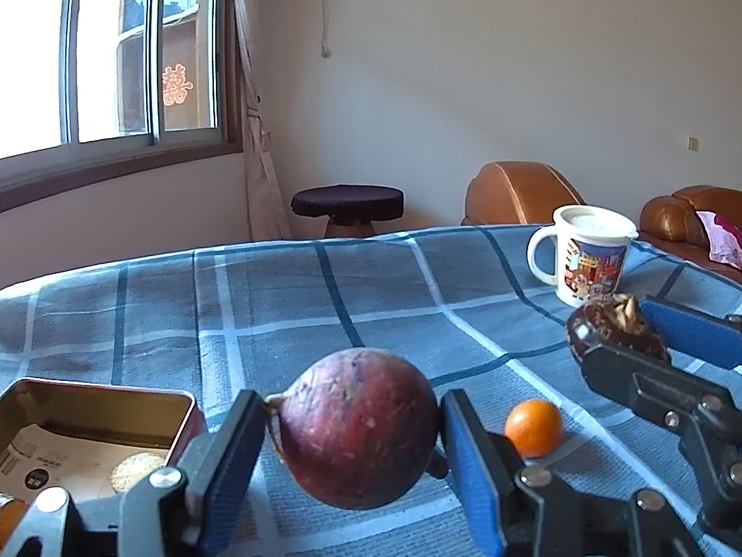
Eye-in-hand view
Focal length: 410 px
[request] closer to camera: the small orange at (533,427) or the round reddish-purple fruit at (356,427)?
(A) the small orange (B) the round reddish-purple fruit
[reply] (B) the round reddish-purple fruit
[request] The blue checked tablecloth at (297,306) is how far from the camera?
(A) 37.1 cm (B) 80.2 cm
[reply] (A) 37.1 cm
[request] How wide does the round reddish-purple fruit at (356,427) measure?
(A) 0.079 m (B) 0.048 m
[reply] (B) 0.048 m
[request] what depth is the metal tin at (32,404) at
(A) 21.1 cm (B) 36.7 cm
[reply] (A) 21.1 cm
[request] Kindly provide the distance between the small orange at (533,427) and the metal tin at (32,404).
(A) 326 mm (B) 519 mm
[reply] (A) 326 mm
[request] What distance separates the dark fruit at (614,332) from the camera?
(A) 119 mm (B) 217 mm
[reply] (A) 119 mm
